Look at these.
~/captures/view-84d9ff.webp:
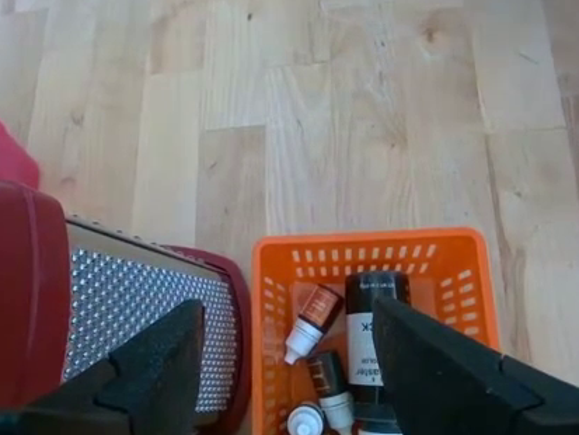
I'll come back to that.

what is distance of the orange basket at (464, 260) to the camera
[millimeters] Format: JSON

{"answer_mm": 236}

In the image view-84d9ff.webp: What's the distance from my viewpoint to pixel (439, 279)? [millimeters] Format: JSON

{"answer_mm": 267}

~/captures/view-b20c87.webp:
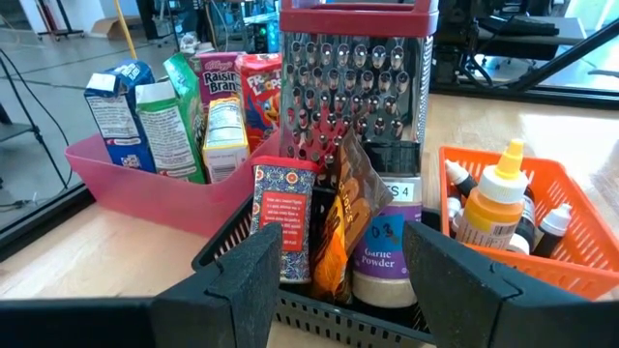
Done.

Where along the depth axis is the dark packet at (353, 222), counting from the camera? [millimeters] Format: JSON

{"answer_mm": 167}

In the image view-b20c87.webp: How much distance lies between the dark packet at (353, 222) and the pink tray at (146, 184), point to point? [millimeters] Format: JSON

{"answer_mm": 202}

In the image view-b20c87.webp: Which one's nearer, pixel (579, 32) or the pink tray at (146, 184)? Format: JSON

{"answer": "pink tray at (146, 184)"}

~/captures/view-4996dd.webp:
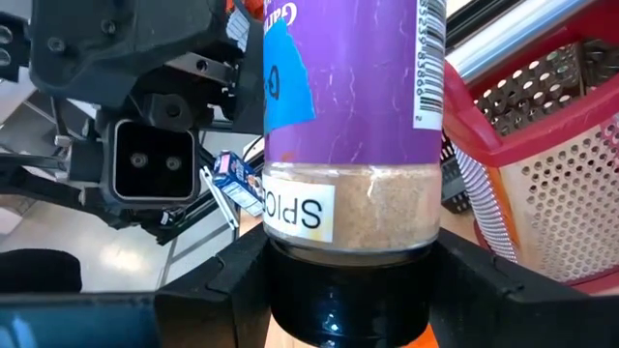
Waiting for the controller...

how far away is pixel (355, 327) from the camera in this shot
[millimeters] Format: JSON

{"answer_mm": 70}

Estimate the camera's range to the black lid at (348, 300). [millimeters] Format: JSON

{"answer_mm": 69}

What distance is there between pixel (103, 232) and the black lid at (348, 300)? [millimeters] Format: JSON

{"answer_mm": 4536}

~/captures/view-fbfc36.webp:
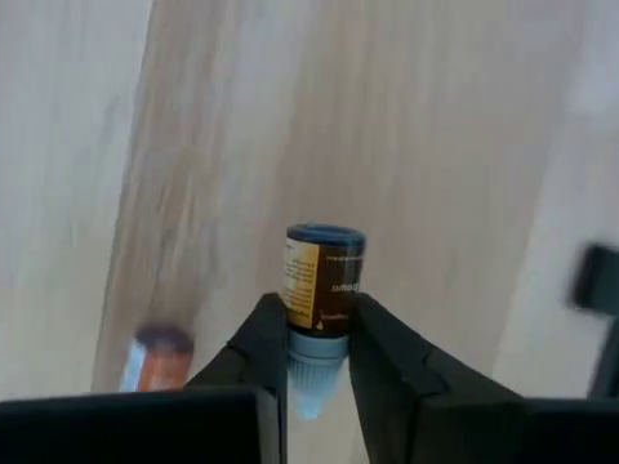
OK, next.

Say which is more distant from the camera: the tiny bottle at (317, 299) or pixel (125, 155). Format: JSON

{"answer": "pixel (125, 155)"}

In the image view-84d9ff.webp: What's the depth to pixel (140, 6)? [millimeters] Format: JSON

{"answer_mm": 367}

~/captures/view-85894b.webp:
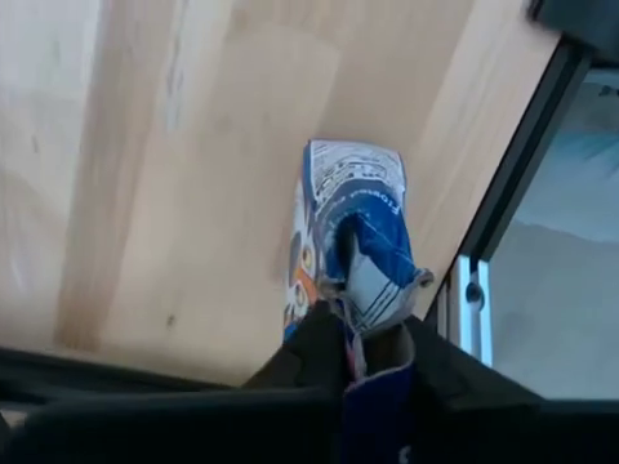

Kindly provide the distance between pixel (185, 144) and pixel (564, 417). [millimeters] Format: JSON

{"answer_mm": 175}

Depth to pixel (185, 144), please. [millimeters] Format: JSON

{"answer_mm": 182}

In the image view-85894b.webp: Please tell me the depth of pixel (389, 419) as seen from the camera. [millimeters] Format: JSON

{"answer_mm": 69}

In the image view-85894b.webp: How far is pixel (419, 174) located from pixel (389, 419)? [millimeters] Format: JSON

{"answer_mm": 147}

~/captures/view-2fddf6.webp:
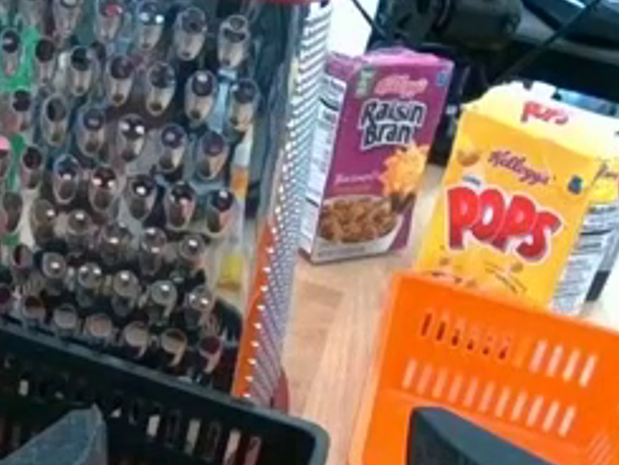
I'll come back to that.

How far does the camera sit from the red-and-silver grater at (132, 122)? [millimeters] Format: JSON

{"answer_mm": 251}

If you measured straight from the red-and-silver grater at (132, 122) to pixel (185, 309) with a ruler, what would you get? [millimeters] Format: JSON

{"answer_mm": 64}

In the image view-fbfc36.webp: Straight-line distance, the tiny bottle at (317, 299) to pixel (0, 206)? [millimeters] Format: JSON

{"answer_mm": 100}

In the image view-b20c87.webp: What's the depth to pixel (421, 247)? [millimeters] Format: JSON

{"answer_mm": 90}

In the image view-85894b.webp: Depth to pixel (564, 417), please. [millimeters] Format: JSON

{"answer_mm": 34}

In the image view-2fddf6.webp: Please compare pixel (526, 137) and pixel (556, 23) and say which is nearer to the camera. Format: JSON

{"answer": "pixel (526, 137)"}

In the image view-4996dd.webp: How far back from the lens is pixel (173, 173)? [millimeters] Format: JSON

{"answer_mm": 170}

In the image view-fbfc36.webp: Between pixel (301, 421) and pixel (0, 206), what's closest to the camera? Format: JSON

{"answer": "pixel (0, 206)"}

